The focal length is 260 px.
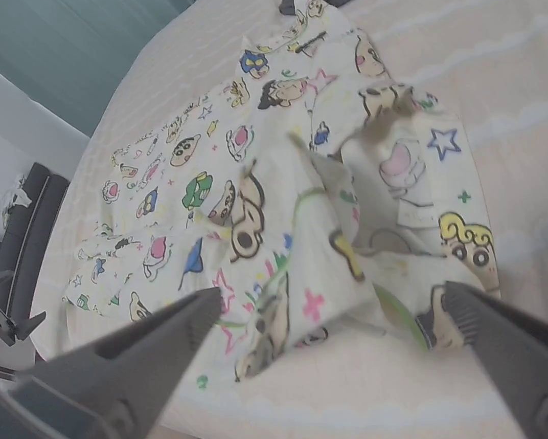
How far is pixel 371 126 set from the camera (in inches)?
6.73

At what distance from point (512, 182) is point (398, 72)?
0.14 m

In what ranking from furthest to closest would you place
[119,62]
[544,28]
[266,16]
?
1. [119,62]
2. [266,16]
3. [544,28]

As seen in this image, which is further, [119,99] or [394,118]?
[119,99]

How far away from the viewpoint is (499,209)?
11.8cm

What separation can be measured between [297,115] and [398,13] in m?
0.17

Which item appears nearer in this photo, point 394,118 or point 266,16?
point 394,118

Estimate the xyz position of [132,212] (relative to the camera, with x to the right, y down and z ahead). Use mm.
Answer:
(-217, -3, 397)

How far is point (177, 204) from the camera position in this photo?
31.7cm

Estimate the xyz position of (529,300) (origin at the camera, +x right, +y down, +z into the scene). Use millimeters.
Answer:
(126, 50, 98)

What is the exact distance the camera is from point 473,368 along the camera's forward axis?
108mm

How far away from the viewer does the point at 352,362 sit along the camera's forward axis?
0.15m

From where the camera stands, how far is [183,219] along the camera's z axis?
11.46 inches

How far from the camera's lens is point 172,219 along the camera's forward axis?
0.31 meters

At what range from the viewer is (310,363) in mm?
163

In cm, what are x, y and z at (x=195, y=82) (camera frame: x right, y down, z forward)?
(-15.9, -24.8, 45.5)

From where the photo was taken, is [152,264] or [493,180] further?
[152,264]

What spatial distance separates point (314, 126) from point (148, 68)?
92.6cm

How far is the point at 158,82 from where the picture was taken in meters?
0.64

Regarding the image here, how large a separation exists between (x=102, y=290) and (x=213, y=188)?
0.21 m

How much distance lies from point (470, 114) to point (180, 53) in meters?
0.77

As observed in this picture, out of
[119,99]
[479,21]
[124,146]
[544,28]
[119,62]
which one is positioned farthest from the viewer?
[119,62]

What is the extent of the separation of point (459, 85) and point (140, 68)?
1.18 m
